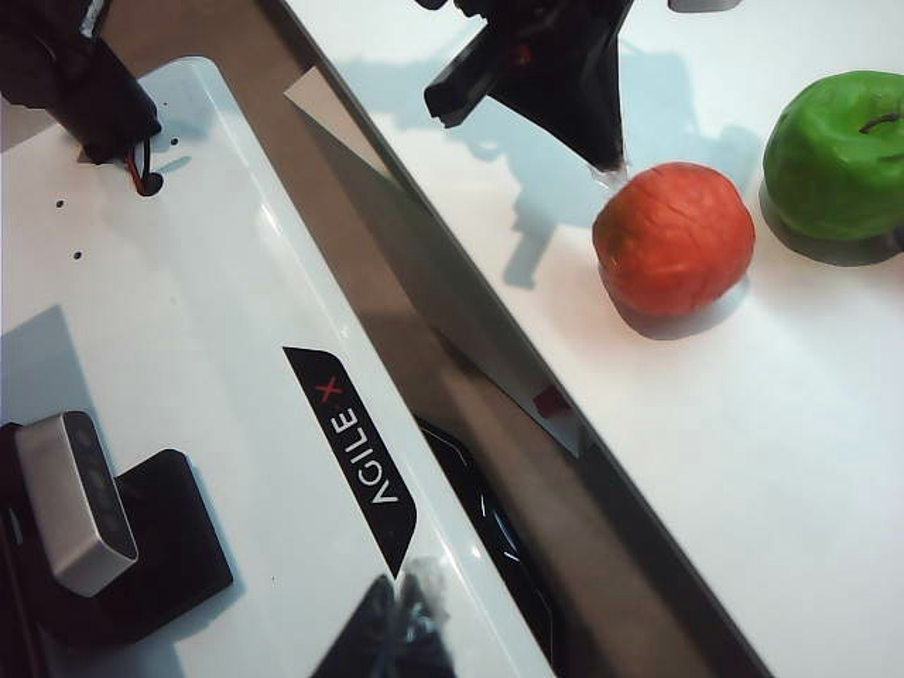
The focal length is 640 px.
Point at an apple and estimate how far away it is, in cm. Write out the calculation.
Pixel: (834, 163)
Endpoints: (834, 75), (834, 239)
Size in the image = 239 - 75 = 164 px
Actual size ≈ 7.8 cm
Depth = focal length × actual size / size in the image = 640 × 7.8 / 164 = 30.4 cm
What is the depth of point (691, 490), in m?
0.316
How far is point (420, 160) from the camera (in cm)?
41.5
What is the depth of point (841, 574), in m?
0.292
